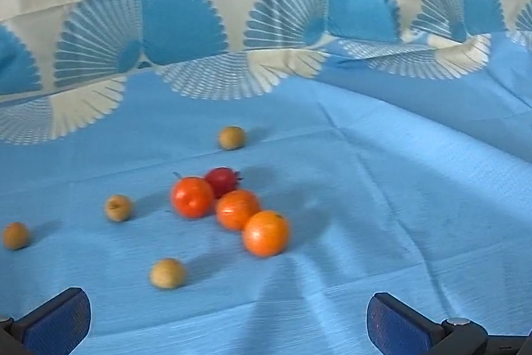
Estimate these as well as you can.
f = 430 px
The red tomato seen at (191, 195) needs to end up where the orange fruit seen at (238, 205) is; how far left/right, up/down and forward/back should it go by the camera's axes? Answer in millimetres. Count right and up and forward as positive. 41, -8, -19
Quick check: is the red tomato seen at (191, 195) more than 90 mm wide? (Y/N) N
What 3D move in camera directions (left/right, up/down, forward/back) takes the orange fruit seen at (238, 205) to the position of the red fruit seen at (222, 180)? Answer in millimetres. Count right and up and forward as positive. -14, 23, 40
